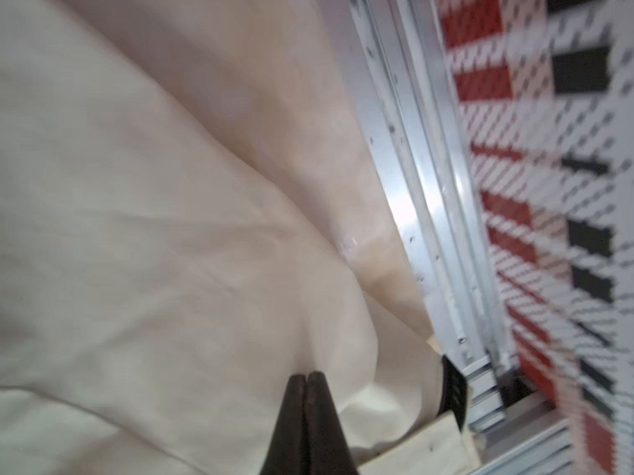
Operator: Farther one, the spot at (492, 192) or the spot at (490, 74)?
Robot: spot at (492, 192)
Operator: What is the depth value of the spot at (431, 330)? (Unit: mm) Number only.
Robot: 190
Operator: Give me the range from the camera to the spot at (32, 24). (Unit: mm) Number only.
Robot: 81
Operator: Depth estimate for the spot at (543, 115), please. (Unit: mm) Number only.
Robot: 144
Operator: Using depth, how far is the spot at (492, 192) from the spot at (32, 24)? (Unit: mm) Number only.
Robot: 238
